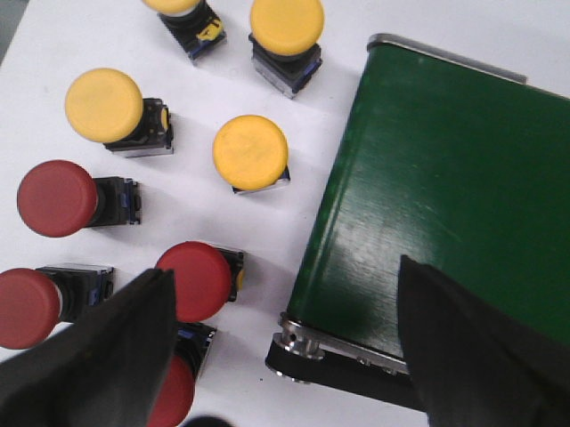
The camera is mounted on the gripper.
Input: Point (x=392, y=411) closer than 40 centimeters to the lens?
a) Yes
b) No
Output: a
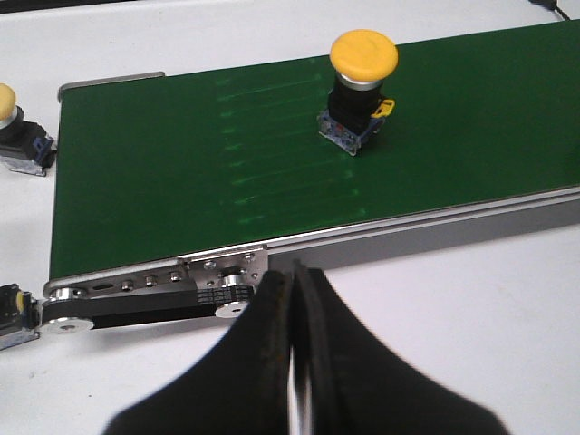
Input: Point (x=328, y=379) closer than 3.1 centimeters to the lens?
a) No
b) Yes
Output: a
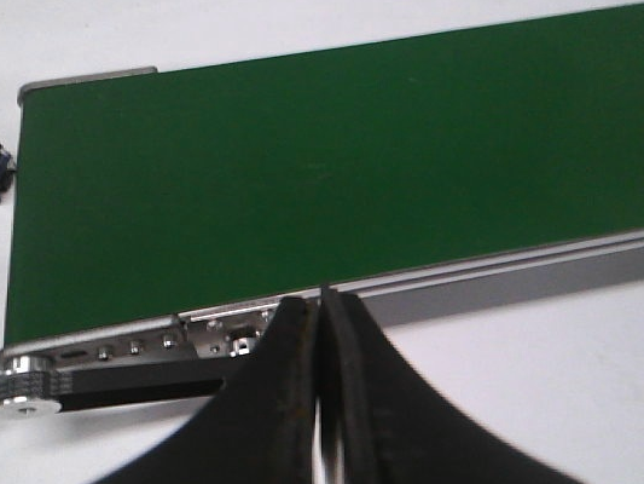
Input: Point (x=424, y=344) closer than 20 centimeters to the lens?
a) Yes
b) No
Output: b
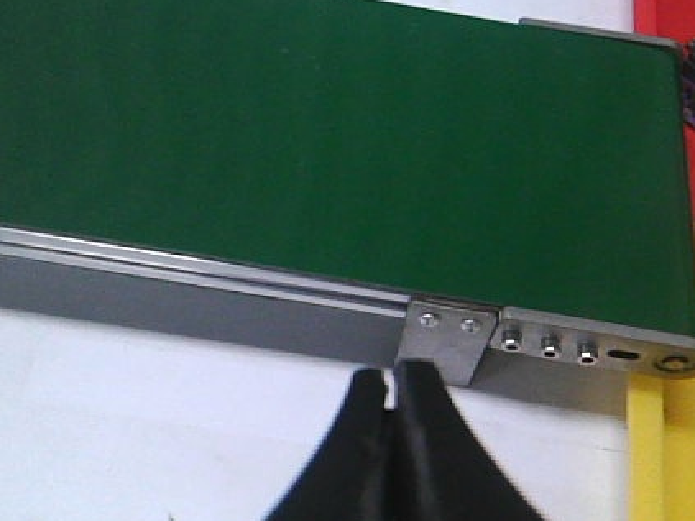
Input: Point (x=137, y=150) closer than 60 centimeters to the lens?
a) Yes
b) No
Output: a
